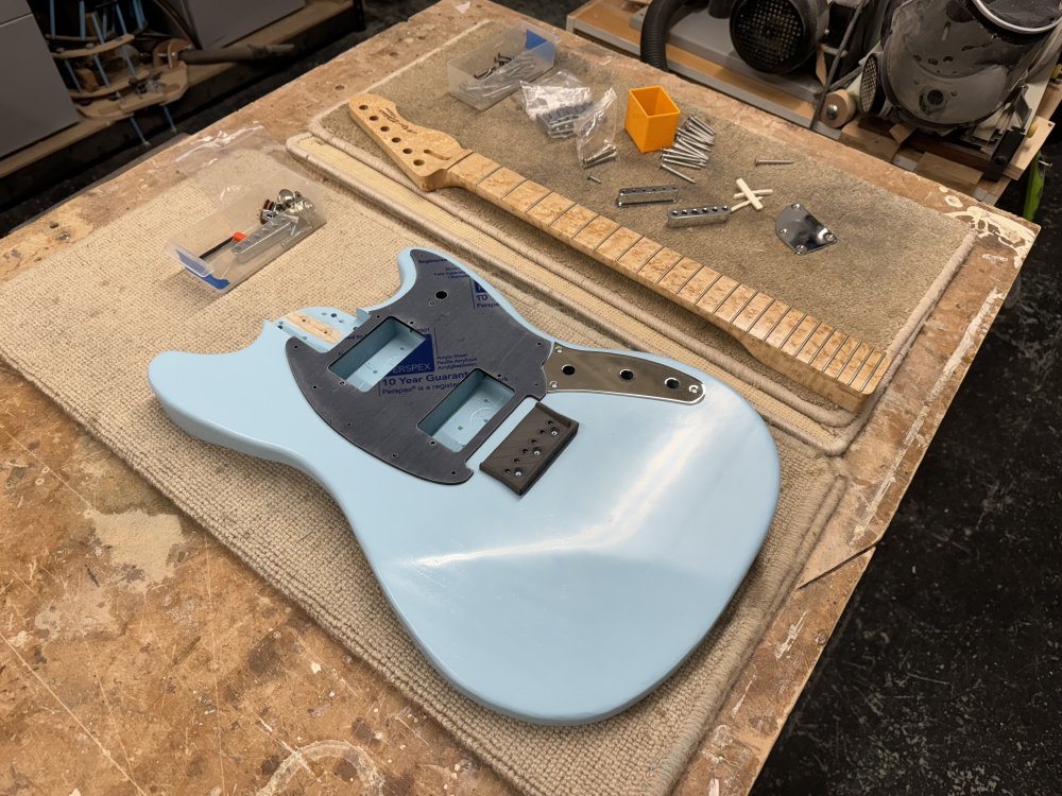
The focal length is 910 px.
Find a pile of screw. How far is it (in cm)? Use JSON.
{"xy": [689, 148], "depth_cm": 93.5}
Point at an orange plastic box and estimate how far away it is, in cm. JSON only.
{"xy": [651, 118], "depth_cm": 89.8}
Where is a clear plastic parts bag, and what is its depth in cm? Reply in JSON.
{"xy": [597, 132], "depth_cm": 95.7}
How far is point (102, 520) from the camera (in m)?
0.694
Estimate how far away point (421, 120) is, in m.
0.971
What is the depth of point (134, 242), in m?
0.856
